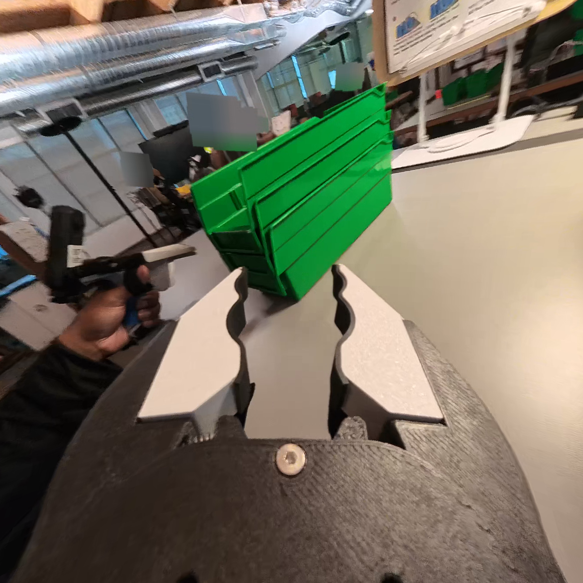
* **more remote of the surface at 14,305 and the surface at 216,25:** The surface at 216,25
* **front-most of the surface at 441,167, the surface at 514,271:** The surface at 514,271
* **the surface at 191,51 distance from viewpoint:** 4.8 m
* **the surface at 121,57 depth:** 4.2 m
* **distance from the surface at 275,168 to the surface at 191,51:** 6.8 m
* **lens-to-surface at 275,168 distance:** 0.2 m
